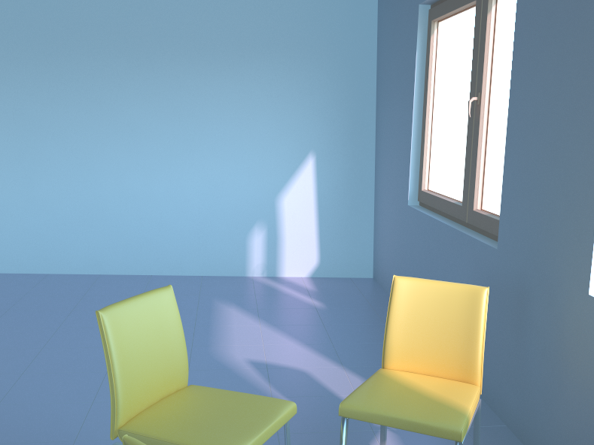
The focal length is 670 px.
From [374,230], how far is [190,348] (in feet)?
7.06

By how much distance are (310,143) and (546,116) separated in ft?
9.63

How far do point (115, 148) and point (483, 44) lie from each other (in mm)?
2974

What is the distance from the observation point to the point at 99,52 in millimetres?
5083

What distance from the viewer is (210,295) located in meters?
4.70

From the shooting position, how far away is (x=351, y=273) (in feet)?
17.5

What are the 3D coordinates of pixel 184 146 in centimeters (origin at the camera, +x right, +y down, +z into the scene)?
(-86, -58, 517)

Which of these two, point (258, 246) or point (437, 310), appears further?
point (258, 246)

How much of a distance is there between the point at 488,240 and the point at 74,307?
269 centimetres

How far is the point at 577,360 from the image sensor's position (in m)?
2.21

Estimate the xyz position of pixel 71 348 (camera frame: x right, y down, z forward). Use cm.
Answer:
(-119, 67, 360)

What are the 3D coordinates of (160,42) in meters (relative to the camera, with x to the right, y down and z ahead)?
(-1.03, -1.37, 5.13)

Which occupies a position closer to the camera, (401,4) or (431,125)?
(431,125)

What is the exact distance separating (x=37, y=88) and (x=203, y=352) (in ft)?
8.70

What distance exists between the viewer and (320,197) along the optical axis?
5.29 m

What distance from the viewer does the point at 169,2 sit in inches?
202

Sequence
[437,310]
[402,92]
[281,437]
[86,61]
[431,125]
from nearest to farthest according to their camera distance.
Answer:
1. [437,310]
2. [281,437]
3. [431,125]
4. [402,92]
5. [86,61]

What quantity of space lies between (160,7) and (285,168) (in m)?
1.53

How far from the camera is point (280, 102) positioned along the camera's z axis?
524cm

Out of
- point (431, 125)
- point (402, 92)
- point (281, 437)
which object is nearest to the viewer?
point (281, 437)

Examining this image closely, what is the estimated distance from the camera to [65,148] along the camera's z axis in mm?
5074

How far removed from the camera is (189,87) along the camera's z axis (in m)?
5.16

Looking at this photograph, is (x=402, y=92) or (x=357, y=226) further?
(x=357, y=226)
